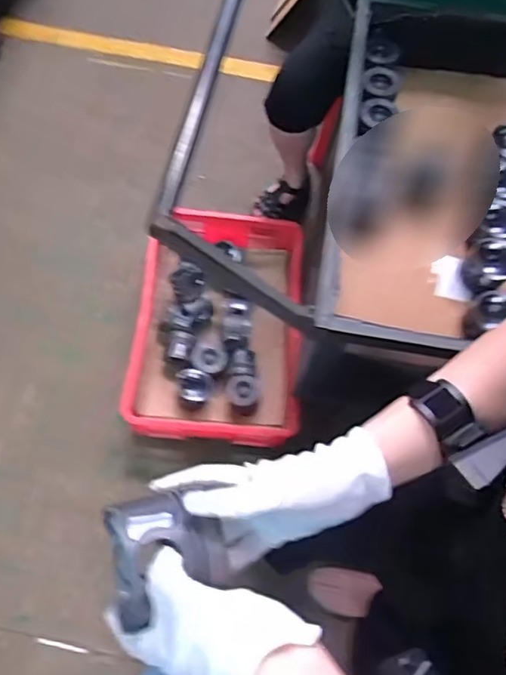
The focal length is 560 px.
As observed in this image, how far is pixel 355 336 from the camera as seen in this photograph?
870 mm

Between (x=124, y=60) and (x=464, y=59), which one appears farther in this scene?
(x=124, y=60)

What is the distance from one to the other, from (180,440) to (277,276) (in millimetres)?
511

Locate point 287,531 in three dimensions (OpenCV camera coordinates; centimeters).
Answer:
(2.7, 15.6, 46.1)

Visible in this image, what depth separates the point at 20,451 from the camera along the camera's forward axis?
140.1 centimetres

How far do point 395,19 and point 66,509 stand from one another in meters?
1.33

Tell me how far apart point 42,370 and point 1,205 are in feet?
1.59

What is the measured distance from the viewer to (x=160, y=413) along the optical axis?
148.6cm

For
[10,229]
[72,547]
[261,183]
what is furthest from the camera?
[261,183]

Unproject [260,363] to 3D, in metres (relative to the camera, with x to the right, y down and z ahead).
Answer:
(0.019, 0.064, 1.422)

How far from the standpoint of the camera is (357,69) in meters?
1.20

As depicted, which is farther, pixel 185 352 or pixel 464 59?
pixel 185 352

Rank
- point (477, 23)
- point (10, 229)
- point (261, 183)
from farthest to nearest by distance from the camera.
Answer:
point (261, 183) → point (10, 229) → point (477, 23)

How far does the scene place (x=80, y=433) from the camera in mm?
1441

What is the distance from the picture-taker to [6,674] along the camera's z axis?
1214mm

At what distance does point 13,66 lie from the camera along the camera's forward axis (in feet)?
5.97

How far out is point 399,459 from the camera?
434 millimetres

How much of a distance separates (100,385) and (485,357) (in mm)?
1190

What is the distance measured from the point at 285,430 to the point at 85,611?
23.89 inches

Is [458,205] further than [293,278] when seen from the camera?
No

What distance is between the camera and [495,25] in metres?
1.07

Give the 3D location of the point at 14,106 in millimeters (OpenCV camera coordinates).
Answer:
(-803, -777, 1798)

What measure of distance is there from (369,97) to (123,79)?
109.8cm
